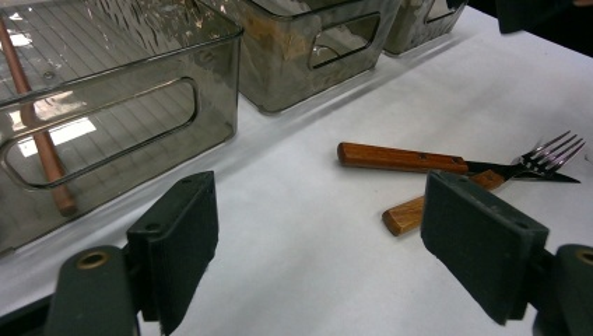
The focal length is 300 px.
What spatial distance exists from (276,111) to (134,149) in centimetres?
11.2

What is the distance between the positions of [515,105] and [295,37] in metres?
0.256

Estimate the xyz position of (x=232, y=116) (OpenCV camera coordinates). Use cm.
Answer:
(-4.2, -3.4, 19.9)

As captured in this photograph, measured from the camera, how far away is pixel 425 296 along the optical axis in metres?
0.161

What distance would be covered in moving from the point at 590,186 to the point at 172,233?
319mm

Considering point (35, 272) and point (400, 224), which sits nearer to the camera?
point (35, 272)

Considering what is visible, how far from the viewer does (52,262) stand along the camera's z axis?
14.2cm

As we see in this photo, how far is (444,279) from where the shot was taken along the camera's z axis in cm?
17.0

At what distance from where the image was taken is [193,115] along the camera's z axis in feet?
0.555

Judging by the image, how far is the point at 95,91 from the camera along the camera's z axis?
0.121 meters

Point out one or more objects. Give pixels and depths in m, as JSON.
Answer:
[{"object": "fork", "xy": [553, 150], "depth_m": 0.266}, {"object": "knife", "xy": [400, 158], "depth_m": 0.211}]

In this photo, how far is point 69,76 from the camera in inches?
8.97

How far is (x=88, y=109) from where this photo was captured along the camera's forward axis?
12.4 cm

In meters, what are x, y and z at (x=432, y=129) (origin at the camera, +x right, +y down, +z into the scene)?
(0.117, -0.033, 0.260)

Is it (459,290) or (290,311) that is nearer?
(290,311)

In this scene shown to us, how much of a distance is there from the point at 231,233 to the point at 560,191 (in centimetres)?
25.2

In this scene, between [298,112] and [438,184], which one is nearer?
[438,184]

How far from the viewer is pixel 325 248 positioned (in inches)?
6.71
